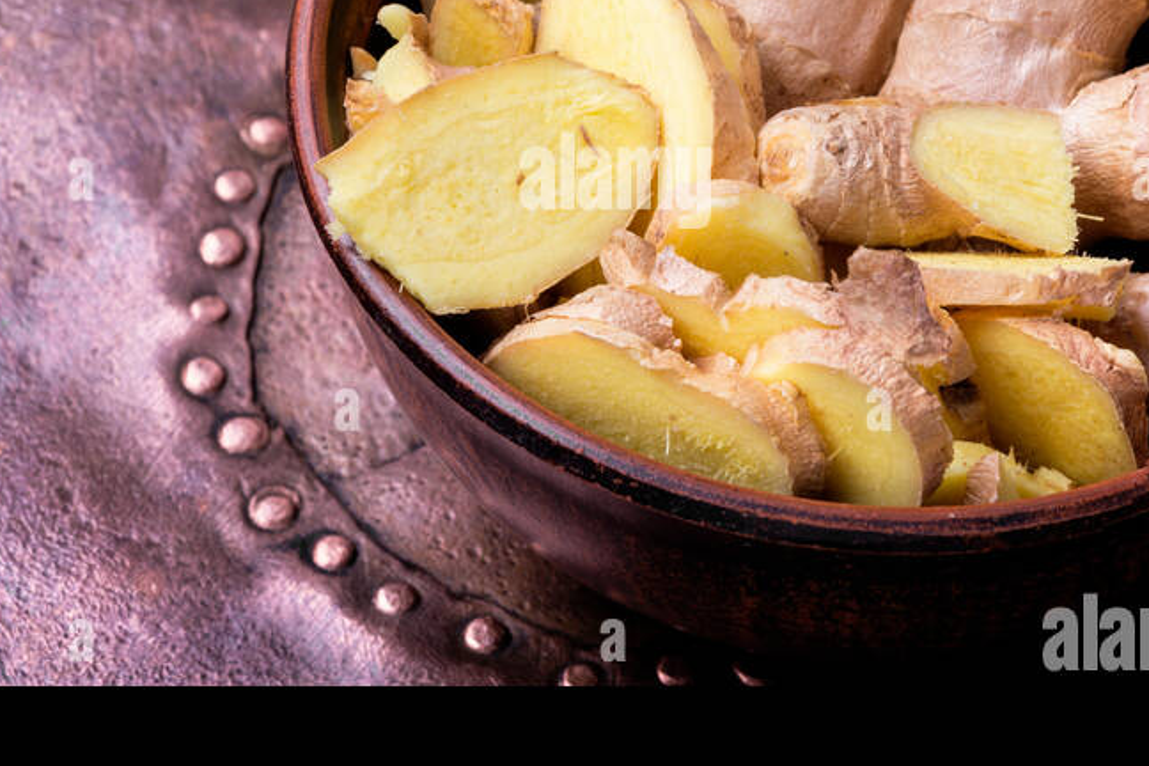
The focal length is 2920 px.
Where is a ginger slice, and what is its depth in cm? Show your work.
Pixel: (493, 181)
Opposite edges: (332, 229), (655, 128)
Size in the image = √((655 - 332)² + (229 - 128)²) = 338 px
Actual size ≈ 4.0 cm
Distance = focal length × actual size / size in the image = 2920 × 4.0 / 338 = 34.6 cm
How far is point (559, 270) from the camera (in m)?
0.345
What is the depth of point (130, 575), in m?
0.393
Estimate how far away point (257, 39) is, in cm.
44.8
